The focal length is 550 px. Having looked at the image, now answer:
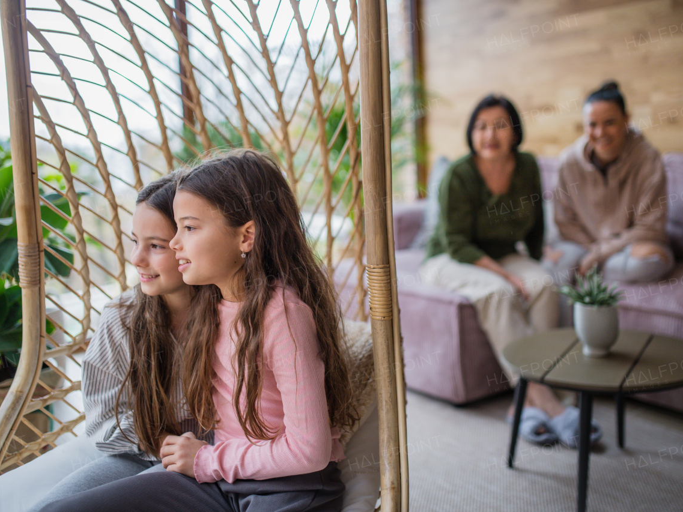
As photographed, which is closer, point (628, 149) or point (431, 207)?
point (628, 149)

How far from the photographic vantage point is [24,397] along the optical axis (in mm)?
931

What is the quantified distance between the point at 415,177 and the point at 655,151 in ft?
5.69

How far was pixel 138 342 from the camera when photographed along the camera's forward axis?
932 millimetres

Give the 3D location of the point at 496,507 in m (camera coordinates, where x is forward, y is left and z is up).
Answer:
(1.43, -0.40, -0.65)

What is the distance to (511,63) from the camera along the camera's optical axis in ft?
10.0

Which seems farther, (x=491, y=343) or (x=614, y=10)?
(x=614, y=10)

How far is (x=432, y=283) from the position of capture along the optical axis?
210 cm

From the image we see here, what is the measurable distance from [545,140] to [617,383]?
1940 mm

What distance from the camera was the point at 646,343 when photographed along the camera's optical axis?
1.56 metres

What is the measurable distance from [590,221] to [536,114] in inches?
37.7

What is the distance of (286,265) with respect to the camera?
824 millimetres

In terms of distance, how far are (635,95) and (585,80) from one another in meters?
0.27

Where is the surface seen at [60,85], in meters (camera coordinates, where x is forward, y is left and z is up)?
(2.15, 1.09, 0.66)

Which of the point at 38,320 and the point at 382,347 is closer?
the point at 382,347

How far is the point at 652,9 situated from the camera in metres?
2.44

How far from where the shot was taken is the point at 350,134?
106 centimetres

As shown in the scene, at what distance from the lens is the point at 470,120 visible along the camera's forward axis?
2.09 meters

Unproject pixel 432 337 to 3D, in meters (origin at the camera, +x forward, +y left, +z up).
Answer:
(1.99, -0.33, -0.29)

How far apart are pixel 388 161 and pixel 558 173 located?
5.87 ft

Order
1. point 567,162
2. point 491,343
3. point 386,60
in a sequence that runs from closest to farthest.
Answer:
point 386,60, point 491,343, point 567,162

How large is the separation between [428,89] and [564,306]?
2.02 m

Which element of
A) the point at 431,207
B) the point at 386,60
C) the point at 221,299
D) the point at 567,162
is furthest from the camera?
the point at 431,207
